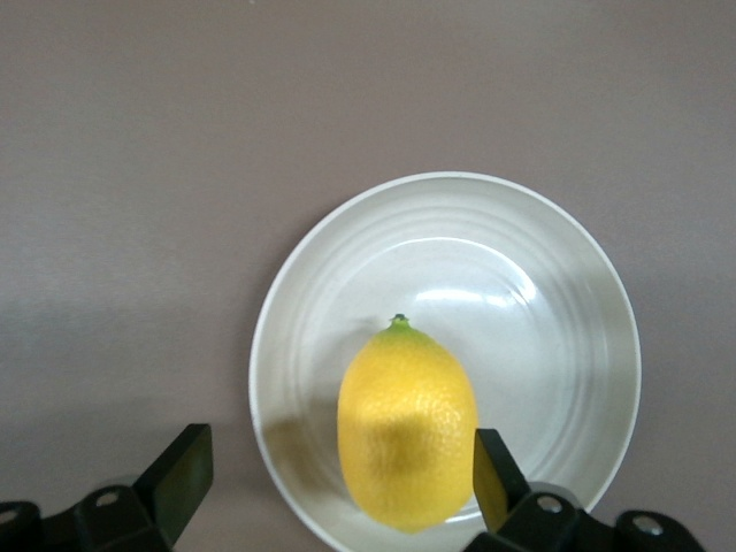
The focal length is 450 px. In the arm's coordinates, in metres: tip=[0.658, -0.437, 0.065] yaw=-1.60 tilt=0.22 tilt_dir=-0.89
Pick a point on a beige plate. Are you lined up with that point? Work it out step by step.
Beige plate: at (576, 299)
Spot straight below the gripper: (338, 433)
Error right in the image ≈ 0.134 m
Error up in the image ≈ 0.053 m
Image right, in the arm's axes = (cos(yaw), sin(yaw)) = (cos(-1.60), sin(-1.60)) = (-0.029, -1.000)
Image up, in the arm's axes = (-sin(yaw), cos(yaw)) = (1.000, -0.029)
Move = error right × image right + error up × image up = 0.134 × (-0.029, -1.000) + 0.053 × (1.000, -0.029) = (0.049, -0.136) m
Target = tip + move = (0.658, -0.437) + (0.049, -0.136) = (0.707, -0.573) m
Distance to move = √(0.049² + (-0.136)²) = 0.145 m
Lined up (within 0.02 m)? 0.145 ≥ 0.02, so no
